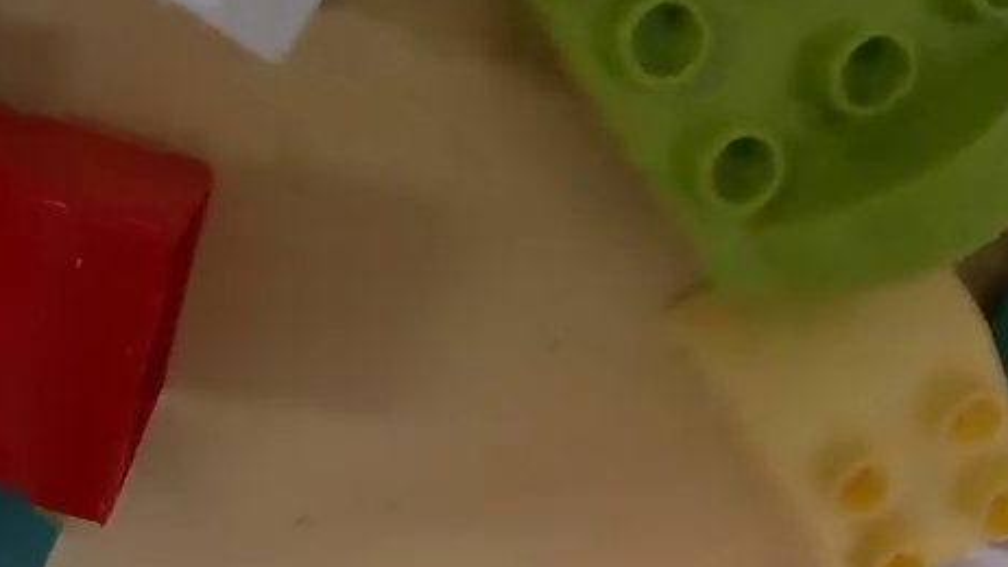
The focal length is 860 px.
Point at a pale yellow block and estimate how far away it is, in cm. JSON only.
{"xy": [884, 417], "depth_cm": 10.8}
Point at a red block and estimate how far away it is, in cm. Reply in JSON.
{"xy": [46, 299], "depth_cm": 8.1}
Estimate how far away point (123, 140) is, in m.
0.10
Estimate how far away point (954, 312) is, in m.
0.11
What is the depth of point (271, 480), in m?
0.12
